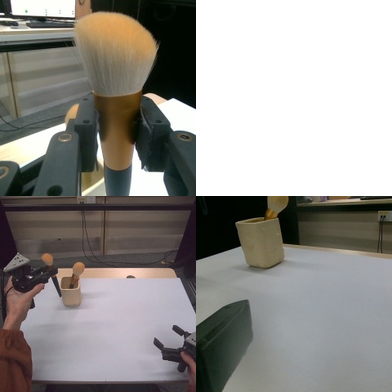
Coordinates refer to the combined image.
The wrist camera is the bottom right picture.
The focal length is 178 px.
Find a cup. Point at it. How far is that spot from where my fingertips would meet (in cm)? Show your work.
Where the fingertips would meet: pixel (335, 304), depth ≈ 11.2 cm
Cup: pixel (260, 235), depth ≈ 39.0 cm
Forward = object depth - fingertip depth = 39.0 - 11.2 = 27.8 cm
Right of the fingertips ≈ -14.4 cm
Down from the fingertips ≈ -13.5 cm
Total distance = sqrt(forward^2 + right^2 + down^2) = sqrt(27.8^2 + (-14.4)^2 + (-13.5)^2) = 34.1 cm
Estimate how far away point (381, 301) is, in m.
0.27
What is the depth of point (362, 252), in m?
0.55
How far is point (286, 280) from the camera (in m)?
0.37
